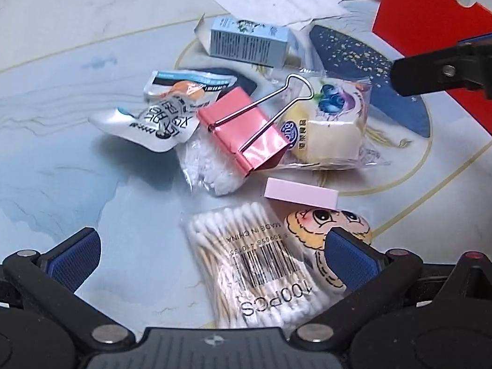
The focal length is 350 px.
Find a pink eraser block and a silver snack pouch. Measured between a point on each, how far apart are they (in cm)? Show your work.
Pink eraser block: pixel (301, 194), depth ≈ 18.8 cm
Silver snack pouch: pixel (152, 121), depth ≈ 21.8 cm
Difference in the image plane ≈ 9.7 cm
Depth difference = 21.8 − 18.8 = 3.0 cm
Total distance = √(difference in the image plane² + depth difference²) = √(9.7² + 3.0²) = 10.2 cm
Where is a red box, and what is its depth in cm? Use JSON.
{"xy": [437, 18], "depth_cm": 30.5}
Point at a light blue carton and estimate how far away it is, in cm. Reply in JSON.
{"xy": [250, 42], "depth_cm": 30.7}
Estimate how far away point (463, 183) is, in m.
0.24
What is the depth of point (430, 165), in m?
0.25
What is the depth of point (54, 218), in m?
0.20
